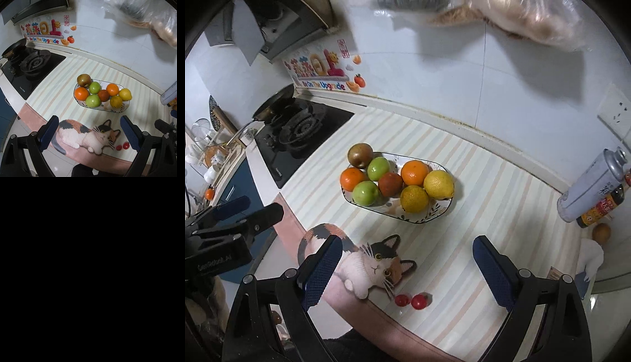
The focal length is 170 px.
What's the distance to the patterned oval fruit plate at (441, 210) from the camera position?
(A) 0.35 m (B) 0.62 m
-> (A) 0.35 m
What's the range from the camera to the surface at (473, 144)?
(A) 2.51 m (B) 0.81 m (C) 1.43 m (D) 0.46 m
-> (D) 0.46 m
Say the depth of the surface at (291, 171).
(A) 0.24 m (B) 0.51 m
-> (B) 0.51 m
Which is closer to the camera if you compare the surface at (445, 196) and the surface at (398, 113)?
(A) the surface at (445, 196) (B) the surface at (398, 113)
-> (A) the surface at (445, 196)
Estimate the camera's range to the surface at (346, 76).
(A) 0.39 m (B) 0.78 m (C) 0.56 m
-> (C) 0.56 m
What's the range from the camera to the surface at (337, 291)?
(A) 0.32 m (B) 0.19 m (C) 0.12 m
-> (A) 0.32 m
